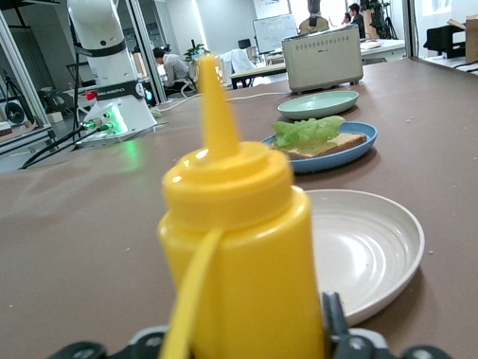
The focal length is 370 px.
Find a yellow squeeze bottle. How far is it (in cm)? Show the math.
Position in the image: (255, 342)
Edges: (160, 240), (310, 224)
Size in the image = sqrt((310 - 160)^2 + (240 - 224)^2) = 151 px
Physical size ≈ 4.0 cm
Distance = focal length * physical size / size in the image = 370 * 4.0 / 151 = 9.8 cm
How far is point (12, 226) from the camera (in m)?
0.525
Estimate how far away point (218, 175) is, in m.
0.089
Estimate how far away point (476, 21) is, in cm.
118.3
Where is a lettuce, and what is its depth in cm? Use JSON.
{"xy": [311, 131], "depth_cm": 54.4}
